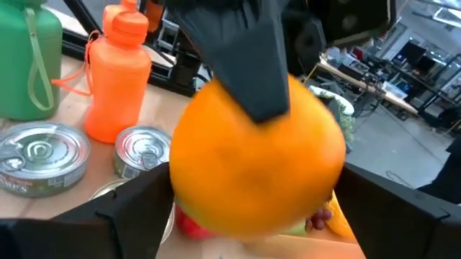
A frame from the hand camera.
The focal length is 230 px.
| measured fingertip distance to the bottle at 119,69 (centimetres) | 23.3 |
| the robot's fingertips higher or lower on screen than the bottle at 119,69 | lower |
